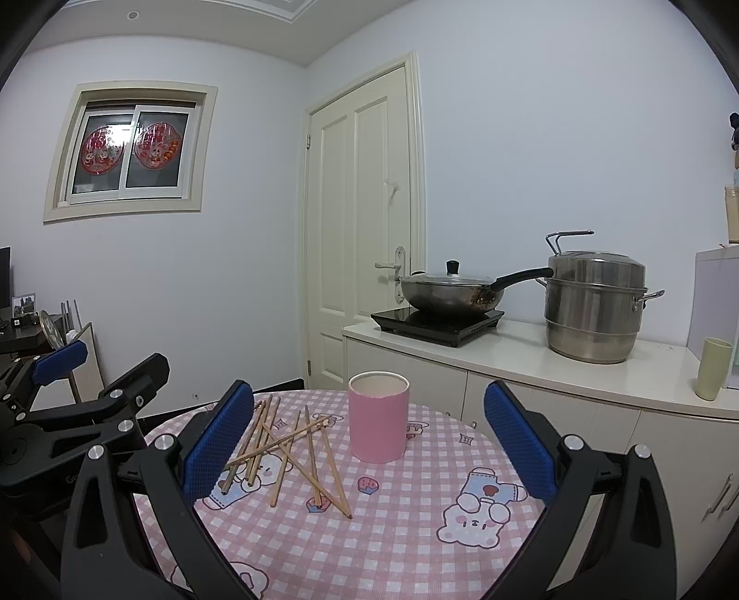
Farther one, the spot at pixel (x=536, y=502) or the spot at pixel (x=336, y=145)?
The spot at pixel (x=336, y=145)
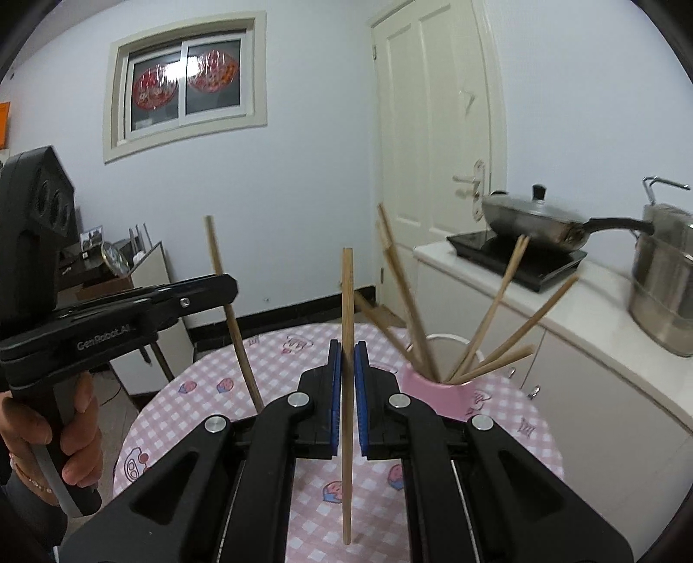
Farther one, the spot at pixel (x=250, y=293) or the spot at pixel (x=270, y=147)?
The spot at pixel (x=250, y=293)
